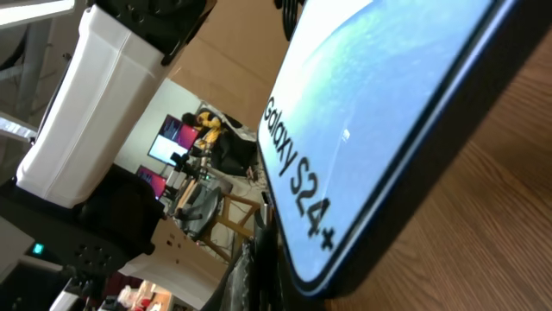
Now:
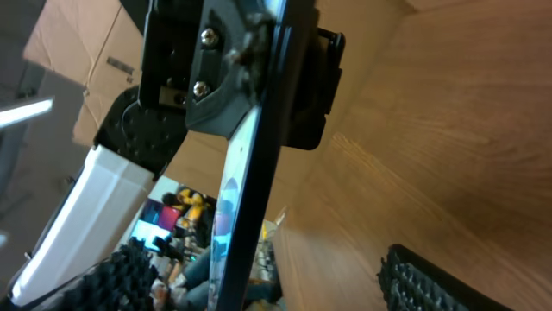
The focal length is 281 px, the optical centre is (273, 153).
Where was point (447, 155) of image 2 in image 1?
[515, 100]
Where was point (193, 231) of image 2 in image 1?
[209, 152]
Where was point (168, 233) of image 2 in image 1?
[186, 151]
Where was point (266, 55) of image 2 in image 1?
moved
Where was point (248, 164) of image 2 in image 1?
moved
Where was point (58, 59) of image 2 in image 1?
out of view
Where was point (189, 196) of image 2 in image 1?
[208, 119]
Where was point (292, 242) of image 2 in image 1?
hidden
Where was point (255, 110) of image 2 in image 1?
moved
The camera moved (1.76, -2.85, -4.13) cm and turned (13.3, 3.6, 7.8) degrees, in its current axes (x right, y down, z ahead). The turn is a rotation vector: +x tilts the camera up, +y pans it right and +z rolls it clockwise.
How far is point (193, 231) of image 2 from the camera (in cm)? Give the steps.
Same point in image 1: (209, 152)
Lens distortion: small
With the camera's turn undone = (209, 152) rotated by (-13.3, -3.6, -7.8) degrees = (193, 229)
Shift in y = 229 - 231 = -2 px, too small to triangulate
Depth ≈ 337.5 cm
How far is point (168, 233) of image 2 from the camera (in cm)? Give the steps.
Same point in image 1: (186, 151)
Lens distortion: small
With the camera's turn undone = (186, 151) rotated by (-13.3, -3.6, -7.8) degrees = (168, 232)
Shift in y = 232 - 233 = -1 px, too small to triangulate
Depth ≈ 305.1 cm
